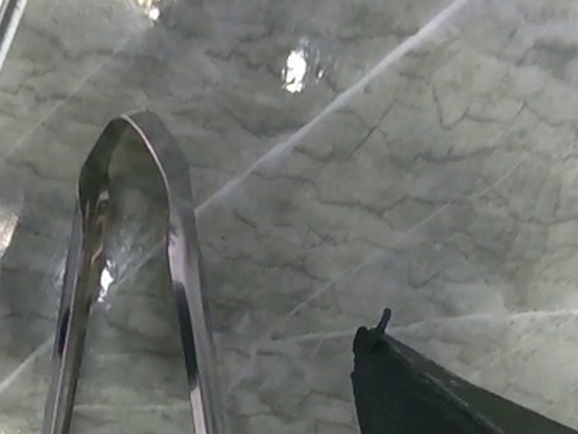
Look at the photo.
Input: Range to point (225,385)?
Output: ~0.168 m
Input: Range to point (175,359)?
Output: ~0.165 m
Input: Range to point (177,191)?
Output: ~0.154 m
